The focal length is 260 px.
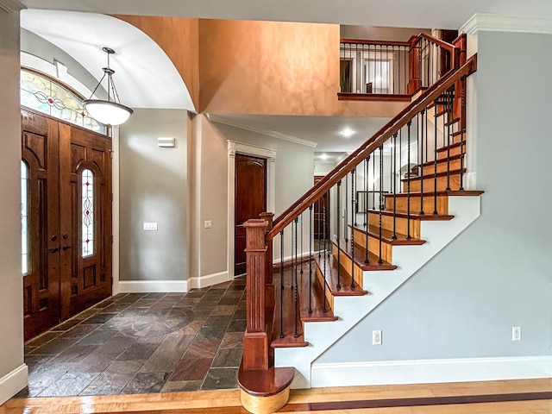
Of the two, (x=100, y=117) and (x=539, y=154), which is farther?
(x=100, y=117)

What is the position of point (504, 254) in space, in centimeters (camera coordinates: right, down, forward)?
(180, 37, 206)

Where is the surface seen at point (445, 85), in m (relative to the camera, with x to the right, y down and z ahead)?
(1.32, -0.94, 2.03)

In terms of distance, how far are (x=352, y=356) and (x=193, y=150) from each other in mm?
3447

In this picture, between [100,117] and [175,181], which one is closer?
[100,117]

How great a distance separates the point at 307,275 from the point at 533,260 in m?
2.16

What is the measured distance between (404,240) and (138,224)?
359 centimetres

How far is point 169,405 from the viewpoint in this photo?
5.85 feet

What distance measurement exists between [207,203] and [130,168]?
1.22m

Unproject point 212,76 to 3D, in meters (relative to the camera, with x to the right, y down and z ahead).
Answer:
(-0.98, -2.02, 4.03)

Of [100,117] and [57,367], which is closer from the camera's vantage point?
[57,367]

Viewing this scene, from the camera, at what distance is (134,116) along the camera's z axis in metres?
3.89

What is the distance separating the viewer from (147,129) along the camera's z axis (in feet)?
12.8

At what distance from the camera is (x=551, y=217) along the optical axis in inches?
81.5

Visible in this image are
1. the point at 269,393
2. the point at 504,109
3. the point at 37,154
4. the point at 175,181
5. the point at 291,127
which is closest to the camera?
the point at 269,393

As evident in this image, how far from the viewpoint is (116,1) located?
6.12 feet

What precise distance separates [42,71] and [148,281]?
9.38 ft

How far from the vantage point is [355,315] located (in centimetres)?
197

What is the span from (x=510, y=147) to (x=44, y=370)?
4.15 meters

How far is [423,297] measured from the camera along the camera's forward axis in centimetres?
203

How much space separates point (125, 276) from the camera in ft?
12.8

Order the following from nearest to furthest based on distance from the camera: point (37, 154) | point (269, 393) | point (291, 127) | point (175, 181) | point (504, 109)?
point (269, 393)
point (504, 109)
point (37, 154)
point (175, 181)
point (291, 127)

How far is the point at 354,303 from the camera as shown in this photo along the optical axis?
6.48 ft
